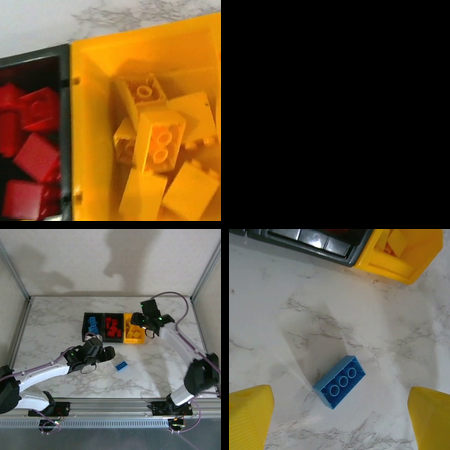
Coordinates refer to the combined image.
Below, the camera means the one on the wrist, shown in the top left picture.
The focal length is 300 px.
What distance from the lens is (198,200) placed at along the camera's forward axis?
0.226 meters

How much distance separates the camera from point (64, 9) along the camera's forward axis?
1.193 ft

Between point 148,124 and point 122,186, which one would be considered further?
point 122,186

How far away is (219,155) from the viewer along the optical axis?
0.814 ft

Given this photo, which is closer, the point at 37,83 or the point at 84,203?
the point at 84,203

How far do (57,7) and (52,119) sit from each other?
157 millimetres

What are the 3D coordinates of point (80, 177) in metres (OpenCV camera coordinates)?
(-0.021, 0.048, 0.217)

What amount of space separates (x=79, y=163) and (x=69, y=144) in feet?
0.055

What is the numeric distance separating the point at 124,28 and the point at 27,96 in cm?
12.5

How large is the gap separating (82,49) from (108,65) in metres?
0.029

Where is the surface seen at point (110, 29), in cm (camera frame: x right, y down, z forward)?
(0.0, -8.8, 33.4)

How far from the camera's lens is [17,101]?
29.9 centimetres

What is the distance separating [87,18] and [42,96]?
11.5 centimetres

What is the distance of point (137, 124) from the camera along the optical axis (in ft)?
0.822

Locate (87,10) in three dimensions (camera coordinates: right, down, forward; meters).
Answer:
(-0.025, -0.113, 0.352)

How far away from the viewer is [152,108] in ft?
0.821

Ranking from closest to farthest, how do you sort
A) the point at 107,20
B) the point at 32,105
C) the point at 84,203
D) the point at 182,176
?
the point at 84,203
the point at 182,176
the point at 32,105
the point at 107,20

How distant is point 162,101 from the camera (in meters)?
0.254

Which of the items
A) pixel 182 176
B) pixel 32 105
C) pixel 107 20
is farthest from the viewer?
pixel 107 20

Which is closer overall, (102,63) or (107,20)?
(102,63)

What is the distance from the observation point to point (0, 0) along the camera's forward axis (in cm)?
40.5

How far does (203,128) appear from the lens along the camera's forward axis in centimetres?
24.0

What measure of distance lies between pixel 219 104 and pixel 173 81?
0.083 meters
